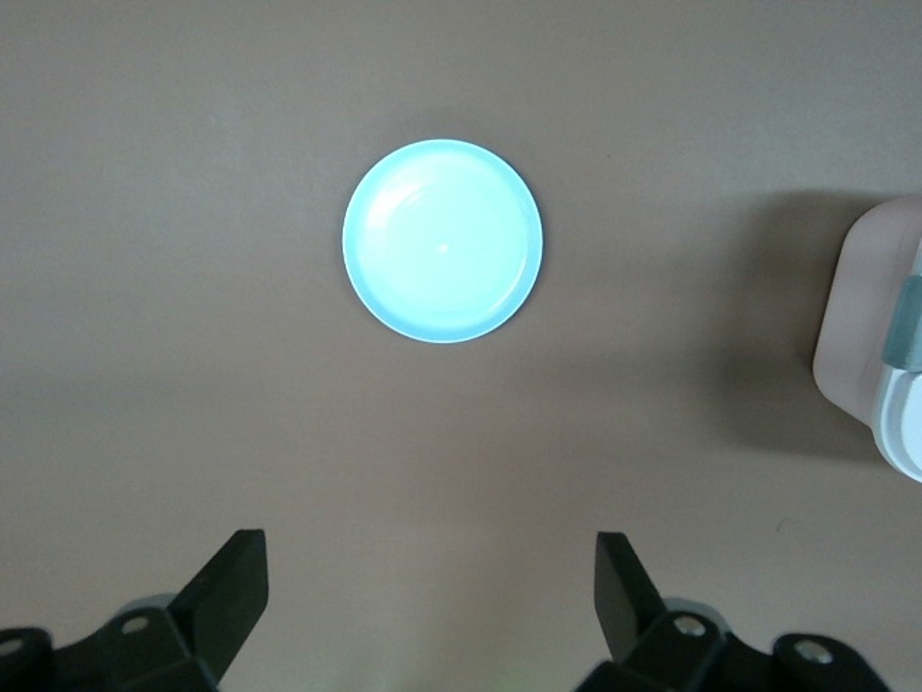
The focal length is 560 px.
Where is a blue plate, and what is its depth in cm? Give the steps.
Pixel: (442, 222)
Opposite edges: (442, 140), (442, 342)
Size in the image = 342 - 140 = 202 px
Actual size: about 18.5 cm
Distance from the camera = focal length * actual size / size in the image = 560 * 18.5 / 202 = 51.3 cm
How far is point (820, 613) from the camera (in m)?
0.608
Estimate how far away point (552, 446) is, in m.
0.576
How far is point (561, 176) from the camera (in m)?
0.515
